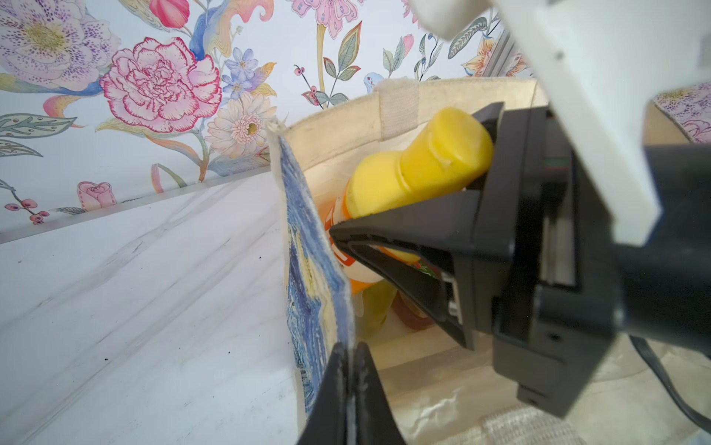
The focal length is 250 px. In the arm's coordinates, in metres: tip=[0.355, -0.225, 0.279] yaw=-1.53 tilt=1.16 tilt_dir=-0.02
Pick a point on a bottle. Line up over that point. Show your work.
Bottle: pixel (448, 156)
Where the gripper would land: (324, 411)
Gap right in the picture: about 0.031 m
Gap up in the picture: about 0.056 m
Picture right, in the arm's axes = (cos(yaw), sin(yaw)) = (cos(-1.53), sin(-1.53)) = (0.041, -0.999)
Picture up, in the arm's axes = (-sin(yaw), cos(yaw)) = (0.999, 0.041)
Move = gap right * picture right + gap up * picture up = 0.031 * (0.041, -0.999) + 0.056 * (0.999, 0.041) = (0.057, -0.029) m
Goal = tip + move = (0.355, -0.225) + (0.057, -0.029) = (0.412, -0.254) m
Distance to move = sqrt(0.057^2 + (-0.029)^2) = 0.064 m
Lined up before moving (within 0.02 m)? 0.064 >= 0.02, so no
